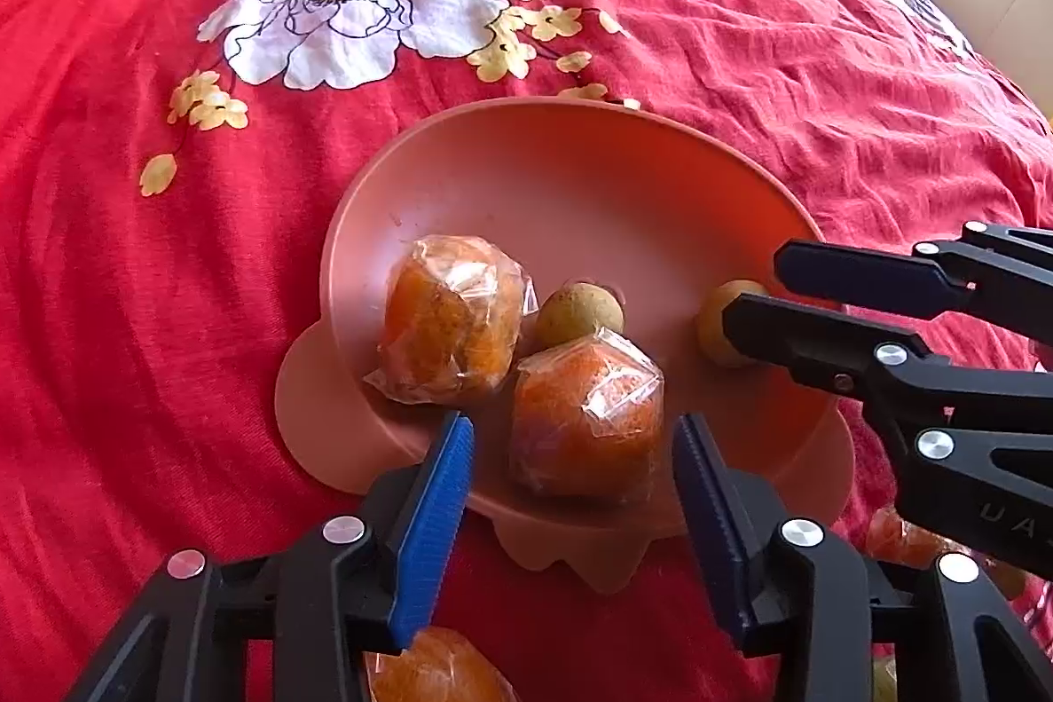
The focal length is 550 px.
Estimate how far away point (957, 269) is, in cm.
13.0
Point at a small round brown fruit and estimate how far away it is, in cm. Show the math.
Location: (577, 309)
Edges: (535, 320), (618, 303)
Apparent size = sqrt((618 - 535)**2 + (320 - 303)**2) = 85 px
True size ~ 2.3 cm
Distance = focal length * true size / apparent size = 550 * 2.3 / 85 = 14.9 cm
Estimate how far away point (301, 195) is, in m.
0.16
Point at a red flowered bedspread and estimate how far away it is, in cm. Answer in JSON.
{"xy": [134, 72], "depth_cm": 16.9}
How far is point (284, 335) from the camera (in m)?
0.13
